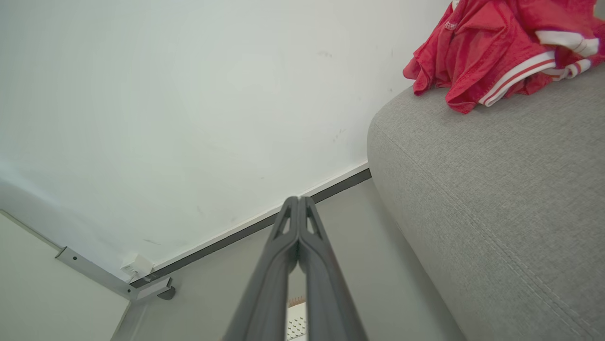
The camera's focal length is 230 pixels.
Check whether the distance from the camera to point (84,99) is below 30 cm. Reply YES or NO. NO
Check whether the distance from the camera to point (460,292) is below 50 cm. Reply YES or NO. YES
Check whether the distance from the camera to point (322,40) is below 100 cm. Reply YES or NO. YES
